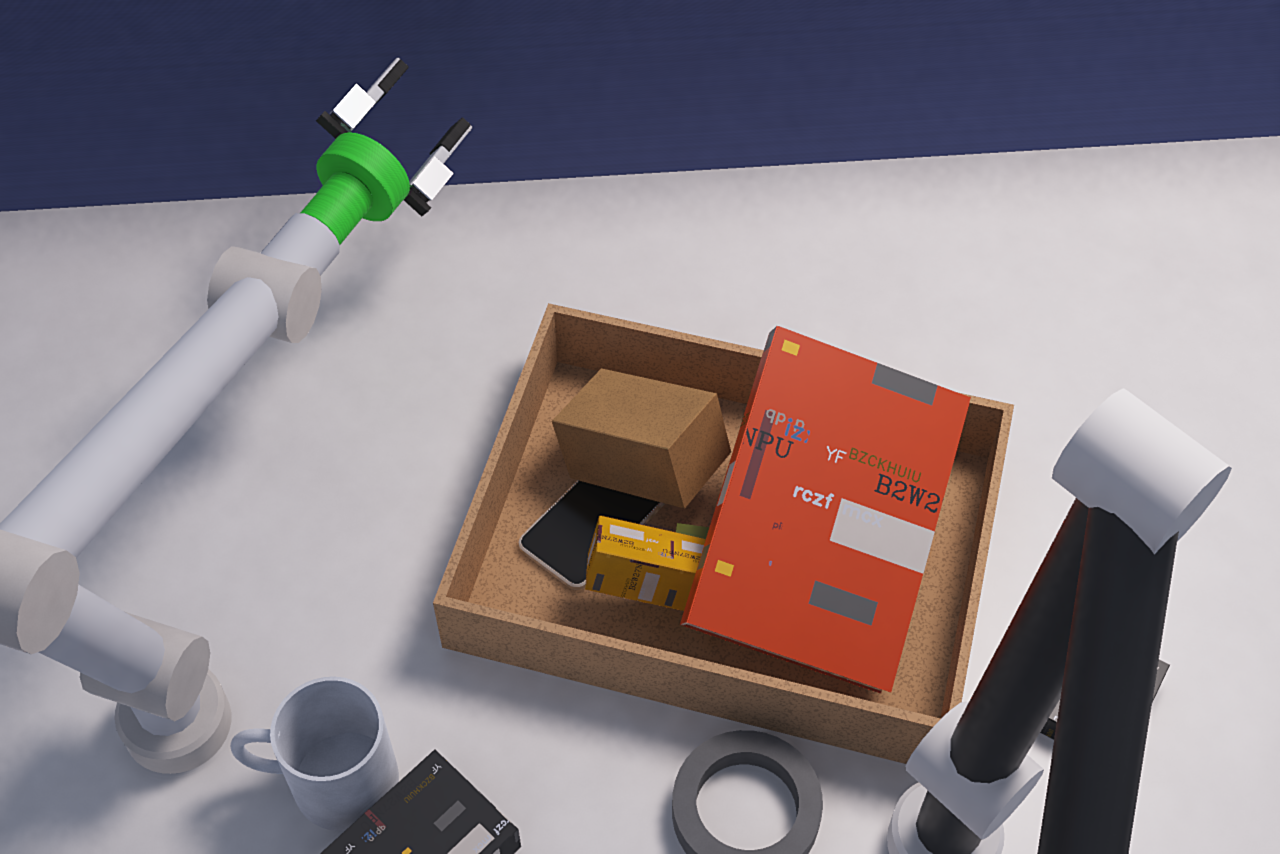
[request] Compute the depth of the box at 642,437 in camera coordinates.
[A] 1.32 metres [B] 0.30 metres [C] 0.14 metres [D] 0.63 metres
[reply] [A]
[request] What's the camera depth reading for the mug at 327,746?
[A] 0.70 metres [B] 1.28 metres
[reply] [B]
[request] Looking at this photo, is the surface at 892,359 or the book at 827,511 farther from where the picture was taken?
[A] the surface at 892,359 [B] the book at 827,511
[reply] [A]
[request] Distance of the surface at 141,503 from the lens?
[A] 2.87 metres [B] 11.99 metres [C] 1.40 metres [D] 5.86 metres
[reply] [C]
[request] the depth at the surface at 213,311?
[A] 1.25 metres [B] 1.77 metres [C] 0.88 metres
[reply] [A]
